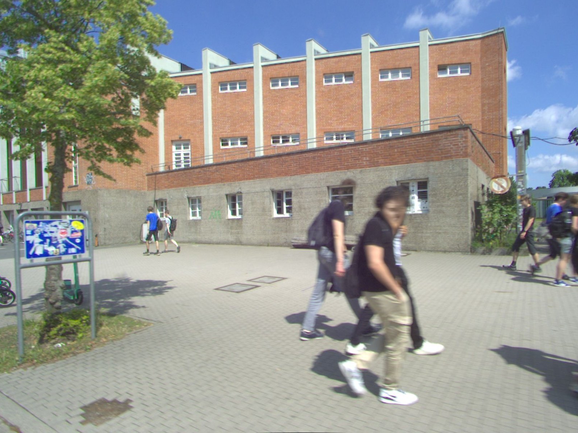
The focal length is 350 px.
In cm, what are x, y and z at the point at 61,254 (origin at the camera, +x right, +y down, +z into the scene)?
(-266, 43, 423)

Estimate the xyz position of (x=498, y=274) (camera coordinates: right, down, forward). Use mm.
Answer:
(4899, 1294, 8130)

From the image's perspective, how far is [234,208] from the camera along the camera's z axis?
19.1 metres

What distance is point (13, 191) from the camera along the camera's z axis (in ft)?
105

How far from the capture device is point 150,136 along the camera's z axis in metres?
6.24

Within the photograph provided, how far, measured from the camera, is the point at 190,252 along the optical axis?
48.0 ft

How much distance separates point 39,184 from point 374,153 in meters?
35.1

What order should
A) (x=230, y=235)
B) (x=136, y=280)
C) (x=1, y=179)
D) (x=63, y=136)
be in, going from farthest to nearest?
(x=1, y=179), (x=230, y=235), (x=136, y=280), (x=63, y=136)

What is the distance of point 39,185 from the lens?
35311 millimetres

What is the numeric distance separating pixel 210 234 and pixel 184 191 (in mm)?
3035

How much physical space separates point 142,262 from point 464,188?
1111cm

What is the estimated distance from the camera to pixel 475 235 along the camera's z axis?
11.8 m

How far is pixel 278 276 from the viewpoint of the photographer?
8539 millimetres

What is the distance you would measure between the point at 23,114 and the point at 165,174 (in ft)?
57.0

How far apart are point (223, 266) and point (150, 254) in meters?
5.00

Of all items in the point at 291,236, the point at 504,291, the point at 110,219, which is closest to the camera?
the point at 504,291

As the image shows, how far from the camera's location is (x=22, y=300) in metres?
6.82

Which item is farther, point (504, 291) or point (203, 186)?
point (203, 186)

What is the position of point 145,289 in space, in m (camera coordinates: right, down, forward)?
(-3.02, 1.48, 7.56)

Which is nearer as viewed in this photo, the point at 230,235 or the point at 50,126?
the point at 50,126

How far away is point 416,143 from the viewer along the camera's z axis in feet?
41.8

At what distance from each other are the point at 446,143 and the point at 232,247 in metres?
9.82

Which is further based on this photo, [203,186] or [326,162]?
[203,186]
